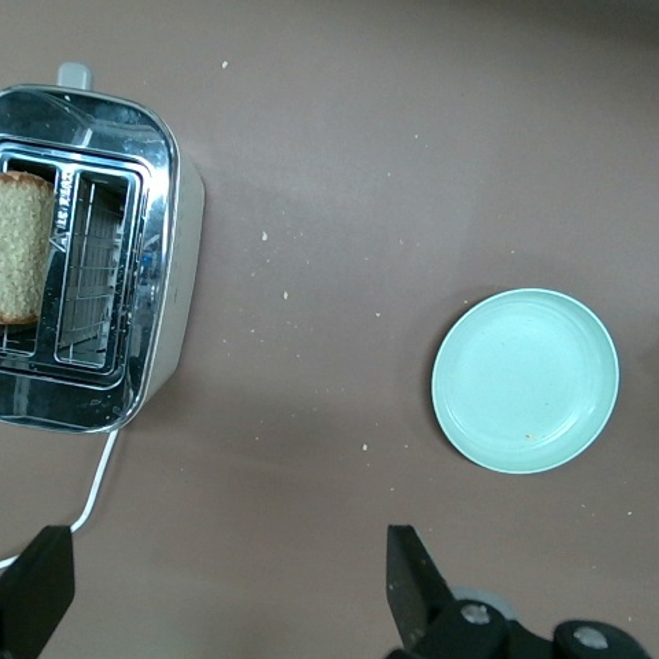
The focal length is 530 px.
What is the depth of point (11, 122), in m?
0.369
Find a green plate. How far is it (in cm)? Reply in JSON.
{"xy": [526, 380], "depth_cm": 57.2}
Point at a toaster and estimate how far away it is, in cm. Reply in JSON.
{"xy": [76, 260], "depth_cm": 39.5}
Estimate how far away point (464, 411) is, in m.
0.574
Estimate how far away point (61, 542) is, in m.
0.142
